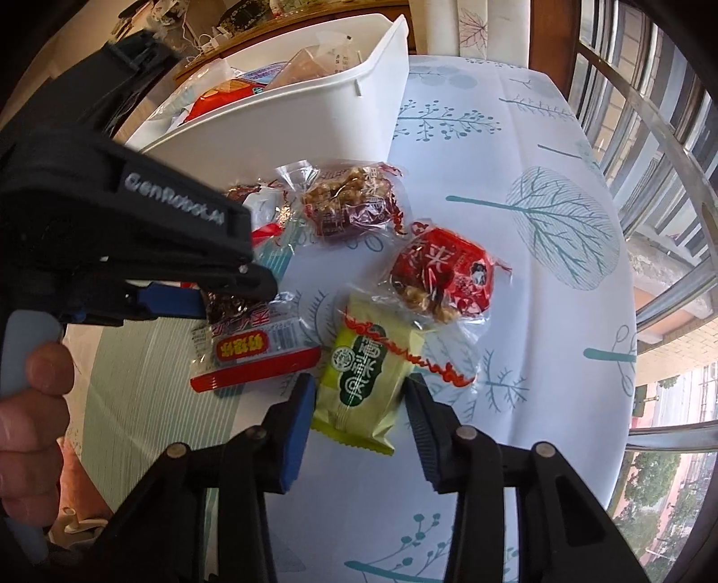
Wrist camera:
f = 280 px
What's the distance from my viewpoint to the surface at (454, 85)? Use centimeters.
It's 21 cm away.
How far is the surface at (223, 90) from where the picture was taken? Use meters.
Roughly 0.16 m from the viewpoint.
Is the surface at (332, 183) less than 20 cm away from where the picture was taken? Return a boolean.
True
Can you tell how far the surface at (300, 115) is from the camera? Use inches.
The surface at (300, 115) sits about 5 in away.
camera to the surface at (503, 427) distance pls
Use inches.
About 4 in.
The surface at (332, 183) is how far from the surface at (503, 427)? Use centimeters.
Roughly 16 cm.
